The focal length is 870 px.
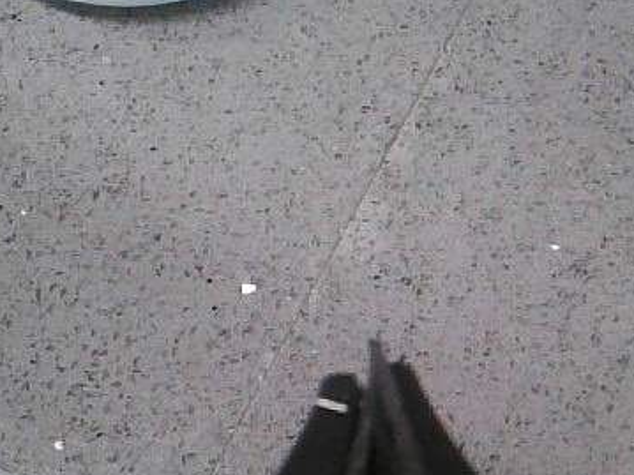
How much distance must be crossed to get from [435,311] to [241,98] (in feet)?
0.379

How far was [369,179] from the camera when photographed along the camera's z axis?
0.330 meters

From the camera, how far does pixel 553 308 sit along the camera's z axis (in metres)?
0.308

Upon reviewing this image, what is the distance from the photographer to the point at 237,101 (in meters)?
0.345

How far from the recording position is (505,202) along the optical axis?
0.326 meters

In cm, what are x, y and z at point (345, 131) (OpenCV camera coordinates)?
(1.1, -4.2, 33.9)

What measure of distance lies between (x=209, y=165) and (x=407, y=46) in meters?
0.097

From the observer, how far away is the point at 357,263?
12.44 inches

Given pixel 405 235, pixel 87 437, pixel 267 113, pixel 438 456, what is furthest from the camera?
pixel 267 113

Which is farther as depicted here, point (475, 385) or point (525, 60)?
point (525, 60)

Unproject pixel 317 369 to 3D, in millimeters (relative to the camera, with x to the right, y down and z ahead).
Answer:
(0, 45, 299)

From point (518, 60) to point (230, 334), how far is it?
6.41 inches

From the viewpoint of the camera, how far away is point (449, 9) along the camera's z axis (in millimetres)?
365

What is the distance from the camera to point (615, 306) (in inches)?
12.14

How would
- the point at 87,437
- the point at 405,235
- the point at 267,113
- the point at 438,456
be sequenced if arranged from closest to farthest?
the point at 438,456, the point at 87,437, the point at 405,235, the point at 267,113

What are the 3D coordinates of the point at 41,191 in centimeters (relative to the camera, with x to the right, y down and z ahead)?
(-10.2, -1.7, 32.9)

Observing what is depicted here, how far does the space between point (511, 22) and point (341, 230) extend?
0.122 metres

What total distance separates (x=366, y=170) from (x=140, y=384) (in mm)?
113

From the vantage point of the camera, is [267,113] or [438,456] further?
[267,113]

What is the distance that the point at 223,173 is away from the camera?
1.088 feet

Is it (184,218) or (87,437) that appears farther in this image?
(184,218)

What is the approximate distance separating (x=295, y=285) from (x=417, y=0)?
139 millimetres

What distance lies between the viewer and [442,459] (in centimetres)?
8.9
